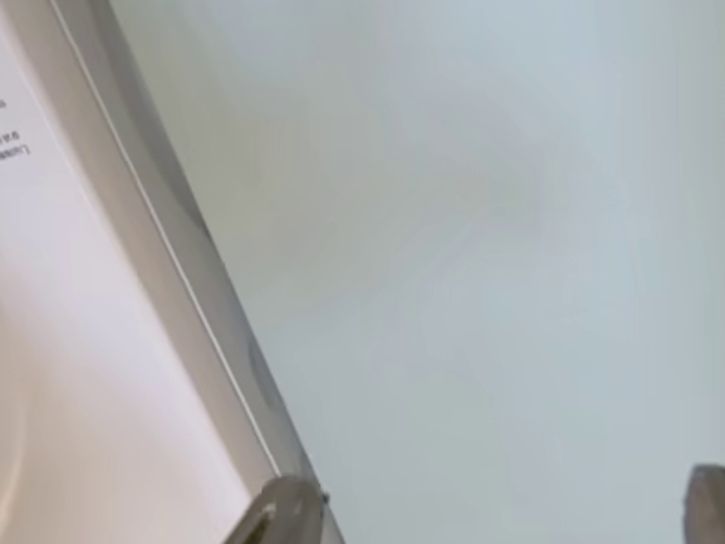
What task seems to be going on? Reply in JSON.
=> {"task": "unclear", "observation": "gripper close to a smooth pale surface, holding nothing visible"}
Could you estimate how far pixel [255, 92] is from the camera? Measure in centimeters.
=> 42.2
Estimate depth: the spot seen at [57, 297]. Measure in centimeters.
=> 46.0
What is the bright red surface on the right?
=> It's pale blue-grey, not red.
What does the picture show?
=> A blurry close-up of a smooth pale blue-grey surface beside a slanted grey edge and a whitish panel with a little dark print, with dark gripper tips at the bottom.
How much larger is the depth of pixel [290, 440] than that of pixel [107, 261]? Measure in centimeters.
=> 7.0
